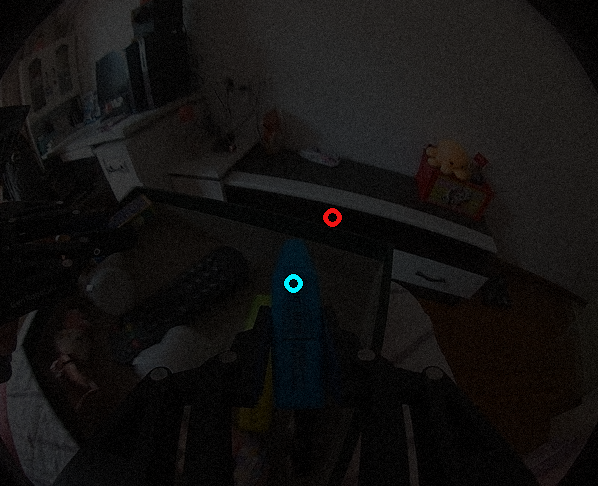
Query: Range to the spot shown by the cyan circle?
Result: ~0.119 metres
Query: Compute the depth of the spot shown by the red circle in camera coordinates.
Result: ~0.859 metres
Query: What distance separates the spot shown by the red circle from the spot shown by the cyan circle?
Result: ~0.771 metres
